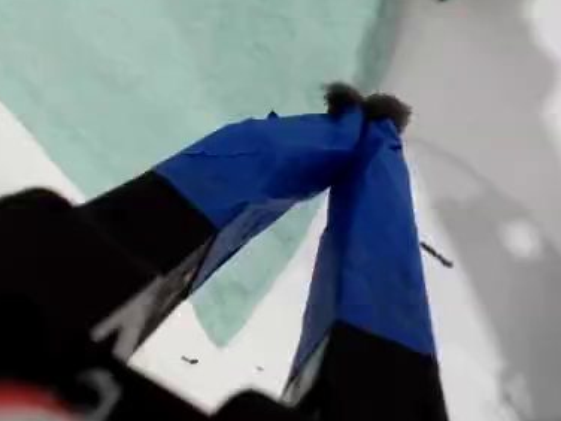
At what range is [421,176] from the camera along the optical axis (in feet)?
0.982

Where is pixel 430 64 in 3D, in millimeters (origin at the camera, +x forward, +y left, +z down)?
(283, -59, -58)

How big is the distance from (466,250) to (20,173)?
27.5 centimetres

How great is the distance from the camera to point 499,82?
270mm

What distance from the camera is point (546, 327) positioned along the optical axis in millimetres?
287

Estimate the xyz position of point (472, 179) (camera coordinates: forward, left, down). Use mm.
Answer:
(287, -77, -12)

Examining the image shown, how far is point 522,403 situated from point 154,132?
216 millimetres

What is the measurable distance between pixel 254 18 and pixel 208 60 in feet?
0.114

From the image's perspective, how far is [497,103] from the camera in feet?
0.895

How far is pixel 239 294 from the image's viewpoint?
37.2 cm

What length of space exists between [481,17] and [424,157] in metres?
0.061

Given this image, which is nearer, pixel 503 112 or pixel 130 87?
pixel 503 112

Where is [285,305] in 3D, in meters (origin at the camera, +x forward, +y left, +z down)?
(0.357, -0.003, 0.045)

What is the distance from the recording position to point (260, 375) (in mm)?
377

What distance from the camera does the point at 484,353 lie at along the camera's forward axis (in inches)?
12.02

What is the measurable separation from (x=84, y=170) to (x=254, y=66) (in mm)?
133

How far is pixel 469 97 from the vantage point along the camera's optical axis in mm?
278

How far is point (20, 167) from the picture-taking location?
0.444 meters

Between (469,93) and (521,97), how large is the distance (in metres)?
0.020
